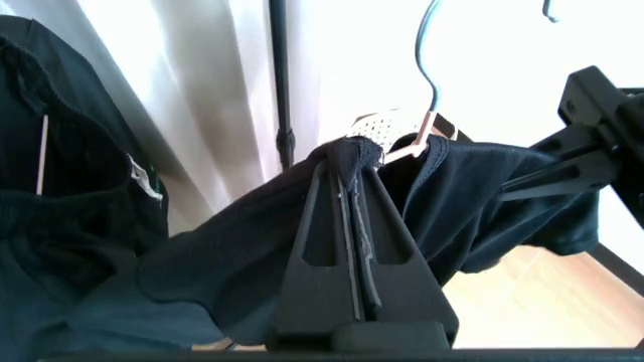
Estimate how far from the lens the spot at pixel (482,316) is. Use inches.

48.4 in.

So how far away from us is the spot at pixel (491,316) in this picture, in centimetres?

Maybe 123.1 cm.

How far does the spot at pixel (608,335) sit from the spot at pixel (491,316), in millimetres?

~417 mm

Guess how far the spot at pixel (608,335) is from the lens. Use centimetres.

The camera is 119.4 cm from the spot at pixel (608,335).

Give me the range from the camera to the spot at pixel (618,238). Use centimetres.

Its depth is about 123.7 cm.

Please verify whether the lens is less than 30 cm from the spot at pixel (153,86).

No

